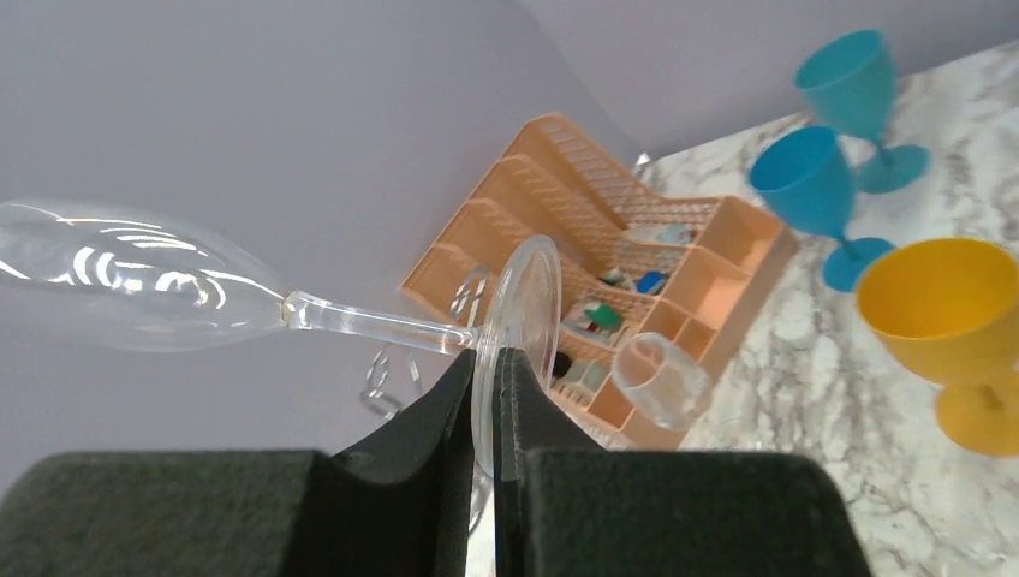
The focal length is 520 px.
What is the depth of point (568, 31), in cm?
92.1
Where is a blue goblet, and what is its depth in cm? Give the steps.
Pixel: (847, 72)
Edges: (832, 42), (891, 190)
Size in pixels = sqrt((891 - 832)**2 + (190 - 42)**2) = 159 px
Physical size ~ 18.4 cm
Depth = focal length * physical size / size in pixels = 520 * 18.4 / 159 = 60.2 cm
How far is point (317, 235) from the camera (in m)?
0.679
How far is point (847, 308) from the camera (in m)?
0.543
